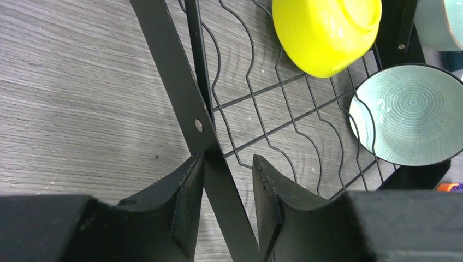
[request] Along the line the hand is pointing, how far ahead of the fingertips does the gridded bowl at (x=410, y=95) lie? Use a full sentence.
[reply] Along where the gripper points, the separation between its tips and the gridded bowl at (x=410, y=95) is 12 cm.
[request] Figure out whether the gridded bowl at (x=410, y=95) lies left or right of the hand. Use a full sentence.
[reply] Compared with the jaws, the gridded bowl at (x=410, y=95) is off to the right.
